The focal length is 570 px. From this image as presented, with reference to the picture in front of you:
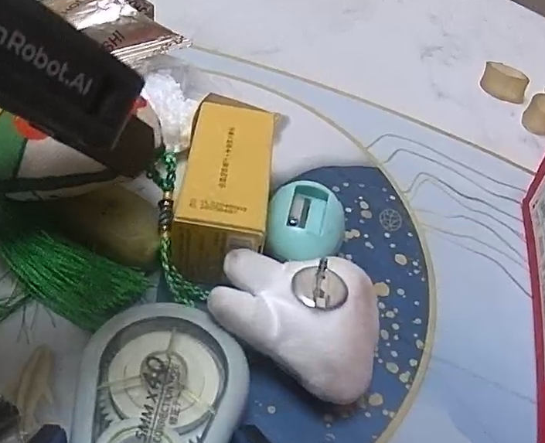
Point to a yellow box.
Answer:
(224, 186)

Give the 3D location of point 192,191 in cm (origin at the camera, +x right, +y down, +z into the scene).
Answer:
(-2.7, -1.0, 19.6)

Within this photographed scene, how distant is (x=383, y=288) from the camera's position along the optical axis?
22.3 cm

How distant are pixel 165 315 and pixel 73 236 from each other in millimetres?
57

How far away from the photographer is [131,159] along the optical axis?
0.512 feet

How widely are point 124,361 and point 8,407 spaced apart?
0.045 meters

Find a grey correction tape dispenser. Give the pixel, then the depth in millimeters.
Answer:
[150,426], 138 millimeters

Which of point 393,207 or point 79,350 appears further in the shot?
point 393,207

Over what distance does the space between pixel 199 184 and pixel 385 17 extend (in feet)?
0.900

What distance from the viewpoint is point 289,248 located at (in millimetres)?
207

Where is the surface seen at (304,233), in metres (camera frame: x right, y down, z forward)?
(0.011, 0.004, 0.208)

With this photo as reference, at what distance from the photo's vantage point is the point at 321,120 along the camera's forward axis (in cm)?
29.5

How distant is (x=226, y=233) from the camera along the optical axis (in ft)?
0.621

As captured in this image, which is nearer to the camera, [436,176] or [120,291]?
[120,291]

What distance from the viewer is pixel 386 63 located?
1.159 ft

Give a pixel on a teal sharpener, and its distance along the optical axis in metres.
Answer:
(304, 216), 0.215 metres

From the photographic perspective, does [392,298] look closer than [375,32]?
Yes

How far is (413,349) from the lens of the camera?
0.206m

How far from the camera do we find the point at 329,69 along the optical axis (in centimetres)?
33.5

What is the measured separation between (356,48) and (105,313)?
252mm
